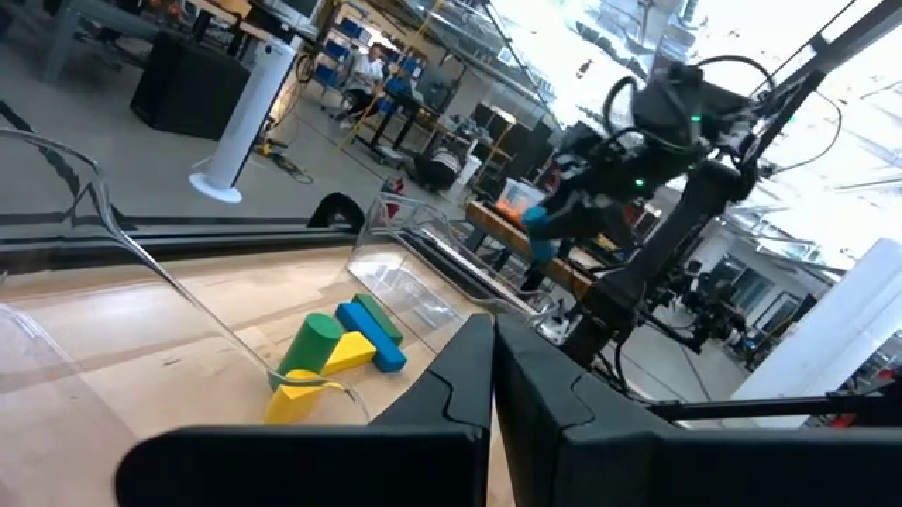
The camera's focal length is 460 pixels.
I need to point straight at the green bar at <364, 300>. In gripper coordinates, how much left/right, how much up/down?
Left by 111 millimetres; down by 163 millimetres
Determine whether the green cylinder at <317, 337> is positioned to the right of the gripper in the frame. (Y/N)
N
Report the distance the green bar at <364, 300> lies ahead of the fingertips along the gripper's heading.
364 millimetres
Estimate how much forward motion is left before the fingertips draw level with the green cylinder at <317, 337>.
186 millimetres
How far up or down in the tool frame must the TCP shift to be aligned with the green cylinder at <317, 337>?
Down by 107 millimetres
